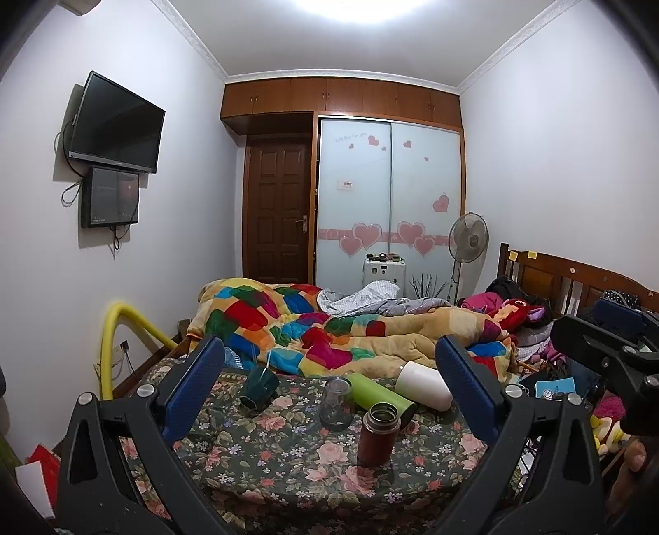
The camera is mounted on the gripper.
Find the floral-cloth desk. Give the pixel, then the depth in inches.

(288,461), 13.4 inches

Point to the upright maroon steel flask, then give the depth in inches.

(378,432), 12.1 inches

